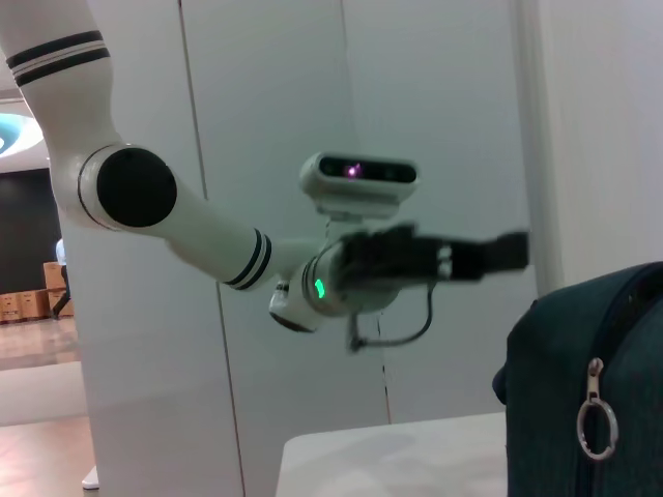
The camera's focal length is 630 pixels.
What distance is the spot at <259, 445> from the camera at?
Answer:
175.1 centimetres
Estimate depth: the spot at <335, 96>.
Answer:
159.4 centimetres
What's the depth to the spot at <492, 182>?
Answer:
154.5 centimetres
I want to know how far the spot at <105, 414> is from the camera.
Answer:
169.9 centimetres
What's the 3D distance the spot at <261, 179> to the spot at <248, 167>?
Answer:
4.6 centimetres
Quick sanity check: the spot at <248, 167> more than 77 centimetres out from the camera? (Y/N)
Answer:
Y
